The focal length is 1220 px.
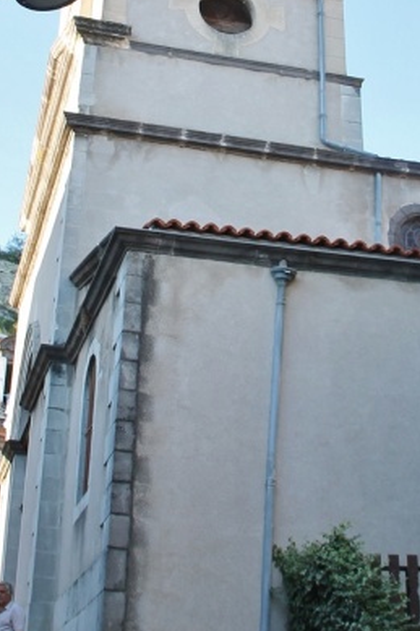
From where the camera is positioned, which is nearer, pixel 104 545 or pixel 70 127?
pixel 104 545

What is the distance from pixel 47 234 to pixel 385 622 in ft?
36.6

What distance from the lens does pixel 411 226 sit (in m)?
18.0

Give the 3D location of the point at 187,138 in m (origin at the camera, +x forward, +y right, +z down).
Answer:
(17.19, -0.33, -2.51)

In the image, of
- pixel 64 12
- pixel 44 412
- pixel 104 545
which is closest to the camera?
pixel 104 545

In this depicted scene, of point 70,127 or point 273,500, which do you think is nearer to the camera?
point 273,500

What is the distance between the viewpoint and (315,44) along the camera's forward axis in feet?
64.3

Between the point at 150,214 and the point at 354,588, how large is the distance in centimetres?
807

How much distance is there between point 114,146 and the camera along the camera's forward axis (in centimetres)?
1703

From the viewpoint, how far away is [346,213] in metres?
17.6

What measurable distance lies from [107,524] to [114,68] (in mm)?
9208

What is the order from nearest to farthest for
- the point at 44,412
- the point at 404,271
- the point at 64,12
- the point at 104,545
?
1. the point at 104,545
2. the point at 404,271
3. the point at 44,412
4. the point at 64,12

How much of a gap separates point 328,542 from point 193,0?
36.6 feet

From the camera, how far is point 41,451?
15.6 meters

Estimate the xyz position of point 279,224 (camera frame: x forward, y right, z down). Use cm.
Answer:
(1721, 99, -128)

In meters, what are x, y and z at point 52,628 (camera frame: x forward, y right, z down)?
(14.26, -1.75, 3.46)

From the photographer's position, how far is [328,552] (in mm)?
10398

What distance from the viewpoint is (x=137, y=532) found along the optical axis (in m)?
10.9

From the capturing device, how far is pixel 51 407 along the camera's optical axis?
1529cm

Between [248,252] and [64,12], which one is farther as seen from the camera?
[64,12]

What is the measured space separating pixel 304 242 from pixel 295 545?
10.2 feet

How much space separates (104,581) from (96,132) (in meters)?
7.92

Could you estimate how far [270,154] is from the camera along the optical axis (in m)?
17.6
